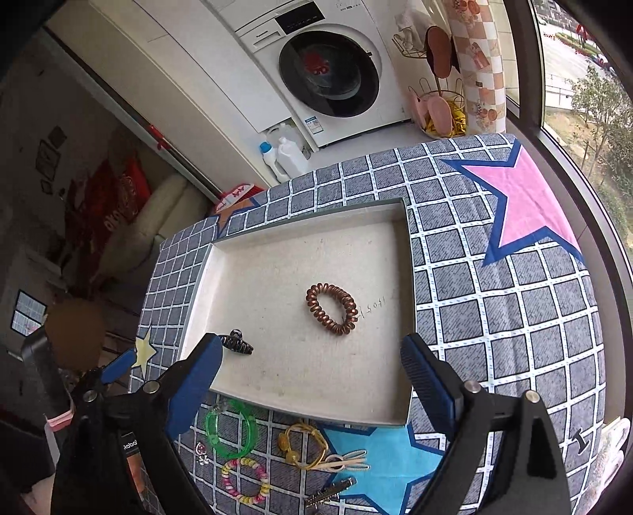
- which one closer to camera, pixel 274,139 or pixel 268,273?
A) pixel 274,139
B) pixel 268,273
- B
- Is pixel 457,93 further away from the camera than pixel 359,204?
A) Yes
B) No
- A
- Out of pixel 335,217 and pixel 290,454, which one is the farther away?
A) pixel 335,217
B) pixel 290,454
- A
